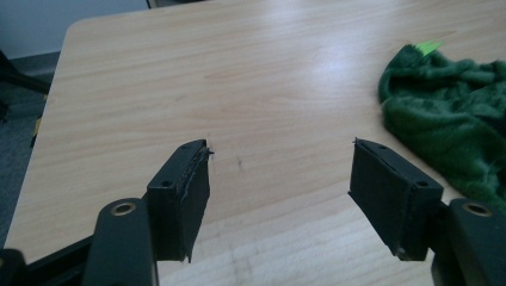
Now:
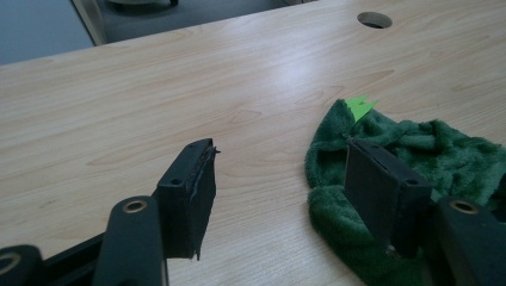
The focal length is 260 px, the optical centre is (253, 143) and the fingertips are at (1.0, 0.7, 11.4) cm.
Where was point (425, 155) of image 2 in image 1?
[484, 86]
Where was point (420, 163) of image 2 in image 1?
[479, 89]
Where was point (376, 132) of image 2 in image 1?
[442, 64]
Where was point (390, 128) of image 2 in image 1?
[455, 62]
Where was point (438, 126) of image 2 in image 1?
[499, 64]
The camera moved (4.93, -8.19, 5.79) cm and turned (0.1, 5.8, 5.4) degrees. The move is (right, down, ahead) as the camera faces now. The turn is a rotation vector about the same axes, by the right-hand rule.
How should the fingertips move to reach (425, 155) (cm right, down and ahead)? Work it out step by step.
Same point in image 1: (484, 86)
Lens distortion: small
Corrected for the turn = (484, 86) rotated by (-0.1, -5.8, -5.4) degrees = (435, 72)
Parallax in y = 72 − 155 = -83 px
Pixels from centre = 72 − 143 = -71 px
Depth = (focal length × move down − pixels from centre × move ahead) / parallax = (260 × (-8.19) − (-71) × 5.79) / (-83) = (-2129.4 − (-411.09)) / (-83) = -1718.31 / (-83) = 20.7 cm
Right of the camera ≈ 13.9 cm
Down from the camera ≈ 1.0 cm
Offset = (right, down, depth) − fingertips = (13.9, 1.0, 20.7) − (1.0, 0.7, 11.4) = (12.9, 0.3, 9.3) cm
Is that point where the fingertips would close? no
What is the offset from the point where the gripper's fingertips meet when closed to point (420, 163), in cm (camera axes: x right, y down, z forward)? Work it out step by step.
Same point in image 1: (479, 89)
Lens distortion: small
Corrected for the turn = (479, 89) rotated by (-0.1, -5.8, -5.4) degrees = (431, 75)
Parallax in y = 75 − 163 = -88 px
Pixels from centre = 75 − 143 = -68 px
Depth = (focal length × move down − pixels from centre × move ahead) / parallax = (260 × (-8.19) − (-68) × 5.79) / (-88) = (-2129.4 − (-393.72)) / (-88) = -1735.68 / (-88) = 19.7 cm
Right of the camera ≈ 12.8 cm
Down from the camera ≈ 1.6 cm
Offset = (right, down, depth) − fingertips = (12.8, 1.6, 19.7) − (1.0, 0.7, 11.4) = (11.8, 0.9, 8.3) cm
Is that point where the fingertips would close? no
